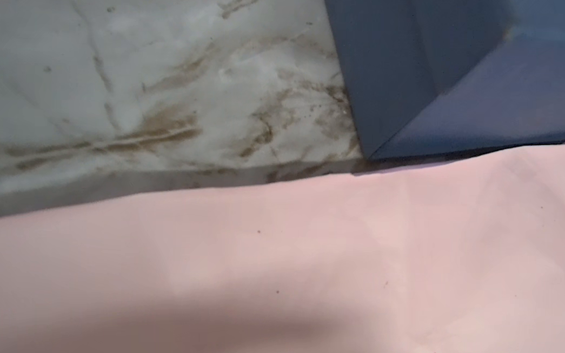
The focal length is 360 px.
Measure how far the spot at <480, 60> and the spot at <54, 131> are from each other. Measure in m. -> 0.124
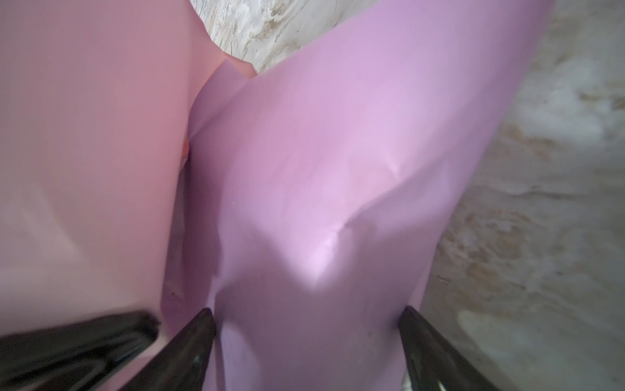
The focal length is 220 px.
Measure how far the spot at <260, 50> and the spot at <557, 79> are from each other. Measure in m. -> 0.237
